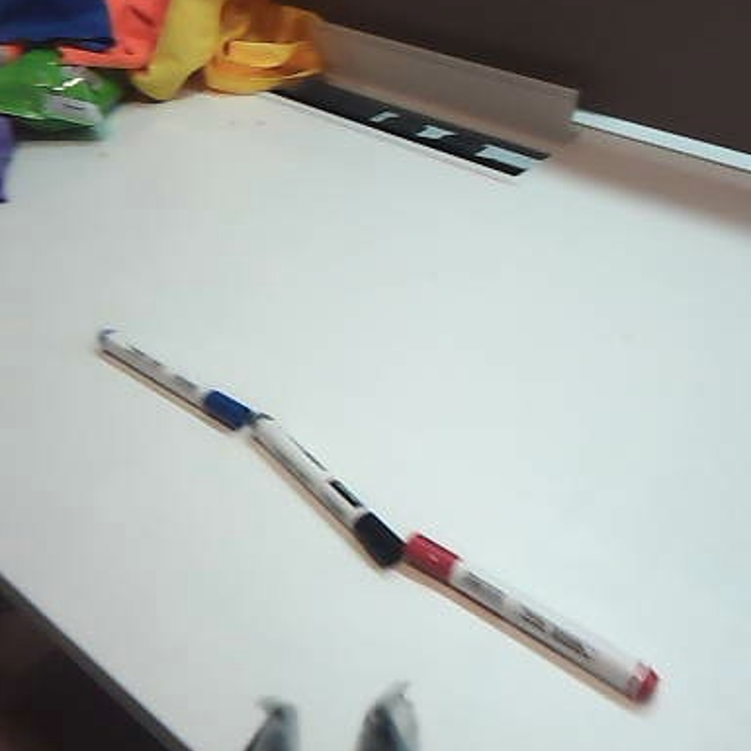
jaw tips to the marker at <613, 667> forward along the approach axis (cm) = 21.9
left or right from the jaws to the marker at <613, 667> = right
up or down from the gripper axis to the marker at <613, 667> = down
